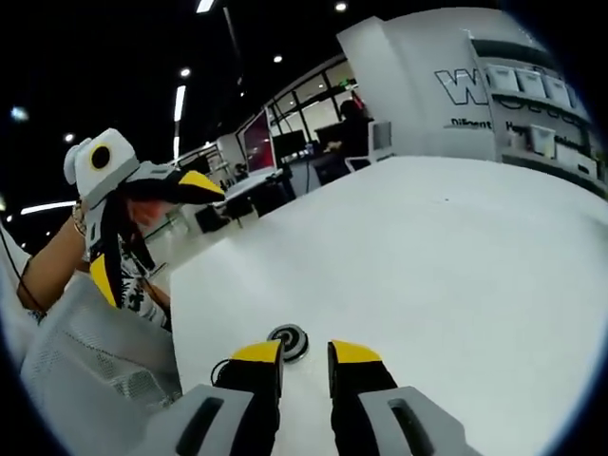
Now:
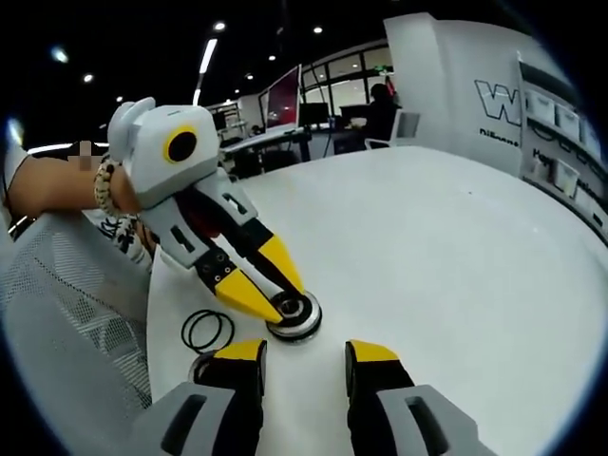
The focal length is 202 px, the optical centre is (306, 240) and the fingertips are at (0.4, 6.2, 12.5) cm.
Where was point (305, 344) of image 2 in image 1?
[297, 362]
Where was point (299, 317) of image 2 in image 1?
[290, 344]
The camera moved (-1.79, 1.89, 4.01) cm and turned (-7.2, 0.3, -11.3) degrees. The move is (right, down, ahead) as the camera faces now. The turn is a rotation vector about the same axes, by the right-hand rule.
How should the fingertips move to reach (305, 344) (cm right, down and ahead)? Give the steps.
Match in image 1: (297, 362)
Lens distortion: too large to triangulate
Depth by eye ~ 13.4 cm
Right of the camera ~ -0.1 cm
Down from the camera ~ 7.6 cm
Offset = (right, down, depth) - fingertips = (-0.1, 7.6, 13.4) - (0.4, 6.2, 12.5) = (-0.5, 1.4, 0.9) cm
Would the fingertips close on that exact spot? maybe
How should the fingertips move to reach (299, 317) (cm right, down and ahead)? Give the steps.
Match in image 1: (290, 344)
Lens distortion: too large to triangulate
Depth by eye ~ 13.1 cm
Right of the camera ~ -0.5 cm
Down from the camera ~ 5.3 cm
Offset = (right, down, depth) - fingertips = (-0.5, 5.3, 13.1) - (0.4, 6.2, 12.5) = (-0.9, -0.9, 0.6) cm
Would the fingertips close on that exact spot? maybe
